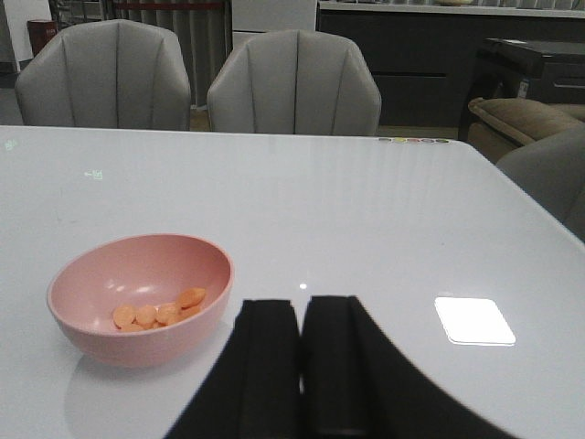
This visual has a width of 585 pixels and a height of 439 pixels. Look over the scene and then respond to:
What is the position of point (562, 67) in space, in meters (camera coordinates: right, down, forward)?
(0.957, -0.498, 1.593)

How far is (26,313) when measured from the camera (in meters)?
0.393

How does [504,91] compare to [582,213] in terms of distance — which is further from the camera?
[504,91]

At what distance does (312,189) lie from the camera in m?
0.661

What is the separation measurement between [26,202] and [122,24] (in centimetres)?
93.1

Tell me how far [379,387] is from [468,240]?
0.503 metres

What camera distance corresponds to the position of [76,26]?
131.4 centimetres

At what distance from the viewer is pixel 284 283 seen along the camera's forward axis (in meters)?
0.445

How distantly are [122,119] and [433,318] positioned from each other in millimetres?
1210

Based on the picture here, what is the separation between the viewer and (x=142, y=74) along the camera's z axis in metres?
1.315

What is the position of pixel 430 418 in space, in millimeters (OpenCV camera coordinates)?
(21, 32, 68)

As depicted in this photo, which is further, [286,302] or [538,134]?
[538,134]

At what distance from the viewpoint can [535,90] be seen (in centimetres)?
163.3

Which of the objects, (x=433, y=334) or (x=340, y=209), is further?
(x=340, y=209)

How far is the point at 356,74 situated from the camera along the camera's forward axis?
123.1 cm

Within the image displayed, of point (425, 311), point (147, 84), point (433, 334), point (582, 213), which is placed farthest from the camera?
point (147, 84)

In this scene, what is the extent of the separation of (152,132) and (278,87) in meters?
0.518

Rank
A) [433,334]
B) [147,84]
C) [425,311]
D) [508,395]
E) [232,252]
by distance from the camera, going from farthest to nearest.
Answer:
[147,84] → [232,252] → [425,311] → [433,334] → [508,395]

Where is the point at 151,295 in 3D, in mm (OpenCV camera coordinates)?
(-123, 77, 401)

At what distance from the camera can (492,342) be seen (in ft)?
1.253

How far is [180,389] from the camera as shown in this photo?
0.325m

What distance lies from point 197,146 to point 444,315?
21.71 inches

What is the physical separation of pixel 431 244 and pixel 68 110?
3.855ft
